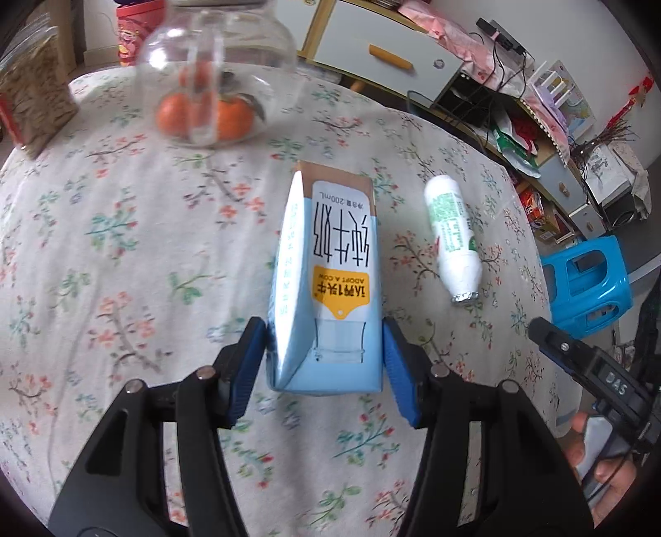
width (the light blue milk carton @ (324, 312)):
0.049 m
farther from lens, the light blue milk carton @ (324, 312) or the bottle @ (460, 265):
the bottle
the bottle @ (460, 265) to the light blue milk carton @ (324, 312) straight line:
0.122 m
